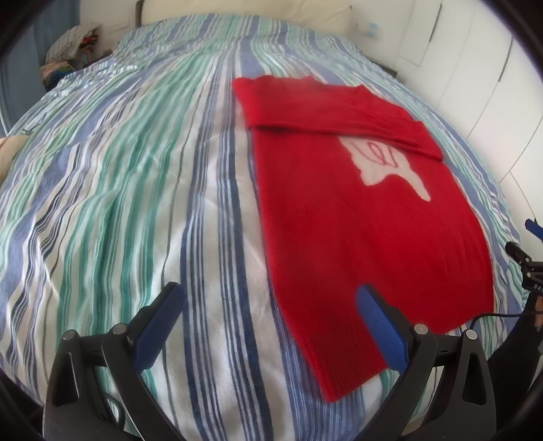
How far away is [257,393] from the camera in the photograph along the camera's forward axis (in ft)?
0.31

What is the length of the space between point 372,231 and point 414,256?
2.06 inches

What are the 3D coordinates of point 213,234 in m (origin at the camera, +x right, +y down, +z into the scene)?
(-0.040, 0.008, 0.149)

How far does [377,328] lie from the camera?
0.247ft

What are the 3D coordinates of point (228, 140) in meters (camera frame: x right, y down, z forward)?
(-0.044, -0.093, 0.218)

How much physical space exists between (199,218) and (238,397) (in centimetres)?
12.9

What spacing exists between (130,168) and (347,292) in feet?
0.75

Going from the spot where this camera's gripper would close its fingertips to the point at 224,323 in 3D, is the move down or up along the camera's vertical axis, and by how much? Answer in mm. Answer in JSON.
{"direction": "down", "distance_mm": 27}

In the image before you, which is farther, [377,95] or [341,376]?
[377,95]

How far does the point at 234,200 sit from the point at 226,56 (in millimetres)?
584

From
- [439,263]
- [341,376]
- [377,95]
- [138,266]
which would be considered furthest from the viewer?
[377,95]

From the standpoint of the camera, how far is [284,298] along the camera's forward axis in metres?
0.13

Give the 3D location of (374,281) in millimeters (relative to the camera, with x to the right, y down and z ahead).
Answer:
(83, 45, 145)

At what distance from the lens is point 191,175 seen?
17.9 cm

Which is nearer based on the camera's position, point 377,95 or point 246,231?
point 246,231

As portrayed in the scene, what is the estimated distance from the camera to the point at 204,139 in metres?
0.21

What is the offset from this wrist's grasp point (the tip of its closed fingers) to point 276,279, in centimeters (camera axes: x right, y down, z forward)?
(0.6, 0.3, 0.6)

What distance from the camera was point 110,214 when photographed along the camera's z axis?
0.14m

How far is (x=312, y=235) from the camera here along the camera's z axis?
159mm

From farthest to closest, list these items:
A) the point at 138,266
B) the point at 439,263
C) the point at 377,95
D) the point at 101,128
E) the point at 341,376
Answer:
the point at 377,95
the point at 101,128
the point at 439,263
the point at 138,266
the point at 341,376

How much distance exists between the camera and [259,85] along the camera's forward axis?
0.30 m

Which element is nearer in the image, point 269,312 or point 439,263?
point 269,312

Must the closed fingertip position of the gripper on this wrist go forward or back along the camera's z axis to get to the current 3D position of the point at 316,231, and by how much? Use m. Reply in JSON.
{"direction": "forward", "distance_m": 0.031}

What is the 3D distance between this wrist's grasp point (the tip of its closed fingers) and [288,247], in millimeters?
30

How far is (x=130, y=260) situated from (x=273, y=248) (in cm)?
10.6

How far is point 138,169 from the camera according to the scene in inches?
6.92

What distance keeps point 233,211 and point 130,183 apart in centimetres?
10.7
